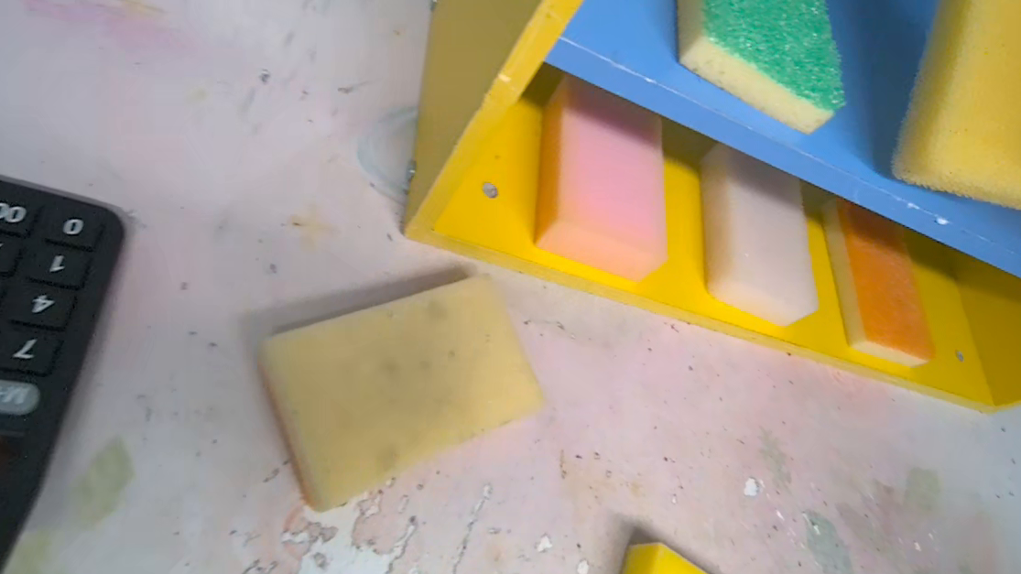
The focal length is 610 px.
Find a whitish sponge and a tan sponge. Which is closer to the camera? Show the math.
Whitish sponge: pixel (760, 238), depth ≈ 39.6 cm
Tan sponge: pixel (397, 401), depth ≈ 27.3 cm
Depths: 27.3 < 39.6
Answer: tan sponge
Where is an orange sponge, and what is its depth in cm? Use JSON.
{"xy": [884, 296], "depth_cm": 45.3}
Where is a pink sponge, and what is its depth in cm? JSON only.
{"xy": [597, 179], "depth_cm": 34.5}
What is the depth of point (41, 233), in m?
0.24
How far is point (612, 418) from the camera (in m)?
0.34
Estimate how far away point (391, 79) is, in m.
0.36
